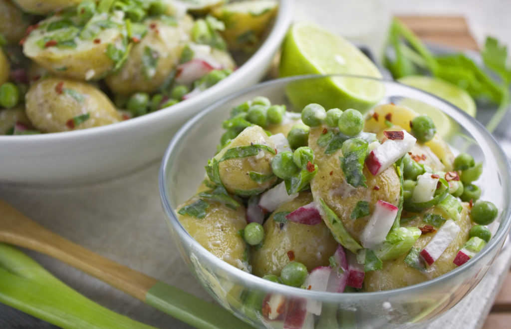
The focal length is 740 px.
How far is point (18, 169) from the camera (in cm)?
33.9
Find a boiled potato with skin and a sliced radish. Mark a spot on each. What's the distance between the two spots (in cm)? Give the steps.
Boiled potato with skin: at (345, 192), depth ≈ 26.3 cm
Sliced radish: at (388, 153), depth ≈ 26.5 cm
Gap in the image plane ≈ 2.1 cm
Depth gap = 26.5 − 26.3 = 0.2 cm
Straight-line distance = √(gap in the image plane² + depth gap²) = √(2.1² + 0.2²) = 2.1 cm
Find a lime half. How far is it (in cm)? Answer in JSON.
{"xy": [328, 61], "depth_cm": 40.2}
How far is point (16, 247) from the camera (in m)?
0.34
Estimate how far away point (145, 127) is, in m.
0.34
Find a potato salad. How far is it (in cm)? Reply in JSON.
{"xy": [338, 198], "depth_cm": 26.3}
